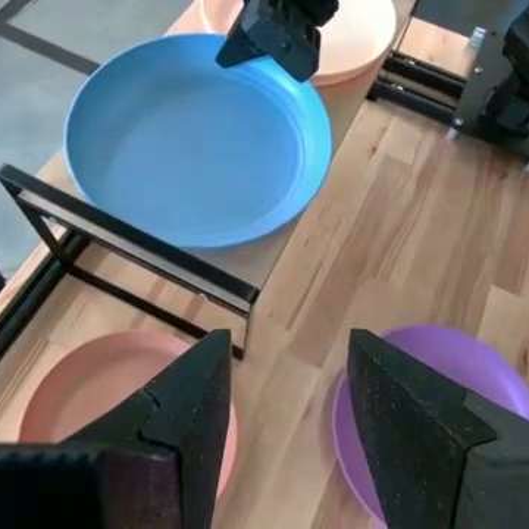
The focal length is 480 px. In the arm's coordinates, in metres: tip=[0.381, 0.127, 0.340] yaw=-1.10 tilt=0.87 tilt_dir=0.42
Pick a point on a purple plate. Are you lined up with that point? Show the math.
Purple plate: at (444, 347)
Going straight down, the gripper lands at: (245, 488)
Gap right in the picture ≈ 0.196 m
Gap up in the picture ≈ 0.126 m
Picture right, in the arm's axes = (cos(yaw), sin(yaw)) = (cos(-1.10), sin(-1.10)) = (0.454, -0.891)
Picture up, in the arm's axes = (-sin(yaw), cos(yaw)) = (0.891, 0.454)
Move = gap right × picture right + gap up × picture up = 0.196 × (0.454, -0.891) + 0.126 × (0.891, 0.454) = (0.201, -0.117) m
Goal = tip + move = (0.381, 0.127) + (0.201, -0.117) = (0.582, 0.010) m
Length of the move = √(0.201² + (-0.117)²) = 0.233 m
Lined up (within 0.02 m)? 0.233 ≥ 0.02, so no
